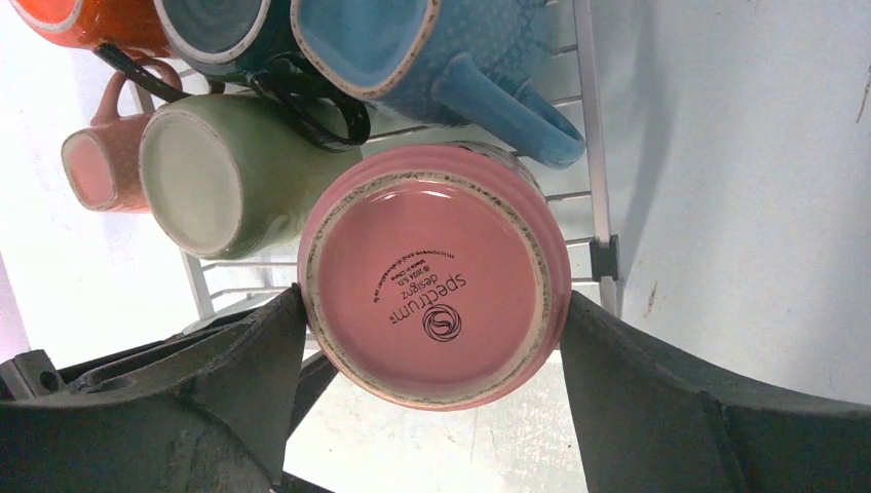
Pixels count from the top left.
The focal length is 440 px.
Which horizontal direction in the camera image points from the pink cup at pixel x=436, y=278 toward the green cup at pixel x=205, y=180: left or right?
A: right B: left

B

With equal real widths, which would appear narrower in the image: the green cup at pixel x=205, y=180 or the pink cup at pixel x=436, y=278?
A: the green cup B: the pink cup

A

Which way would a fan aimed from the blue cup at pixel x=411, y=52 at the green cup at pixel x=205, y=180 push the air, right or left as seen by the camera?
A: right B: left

B

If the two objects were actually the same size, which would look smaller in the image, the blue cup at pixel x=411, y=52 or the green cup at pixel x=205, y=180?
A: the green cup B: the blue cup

A

